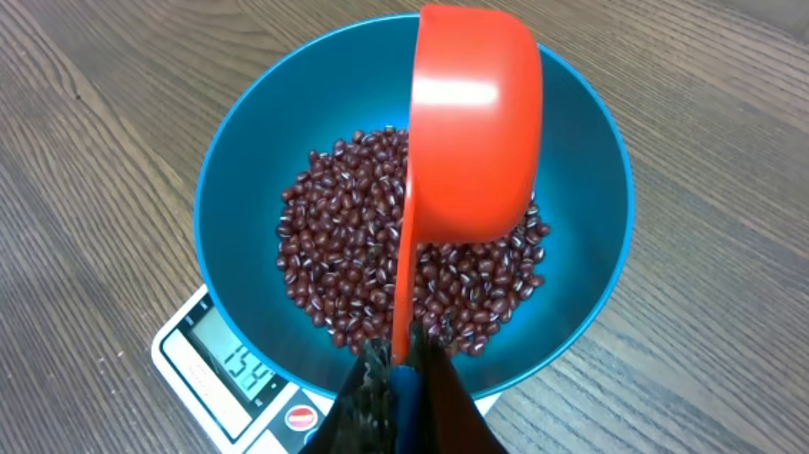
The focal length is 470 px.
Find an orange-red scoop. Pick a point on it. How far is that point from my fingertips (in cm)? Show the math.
Where the fingertips would meet: at (415, 365), depth ≈ 9.5 cm
Orange-red scoop: at (475, 119), depth ≈ 9.9 cm
Ahead = object depth − fingertip depth = 9.9 − 9.5 = 0.4 cm
Right of the fingertips ≈ 1.3 cm
Down from the fingertips ≈ -5.1 cm
Total distance = √(ahead² + right² + down²) = √(0.4² + 1.3² + (-5.1)²) = 5.3 cm
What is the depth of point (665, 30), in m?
0.34
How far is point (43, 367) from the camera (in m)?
0.26
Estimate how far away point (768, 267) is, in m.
0.25
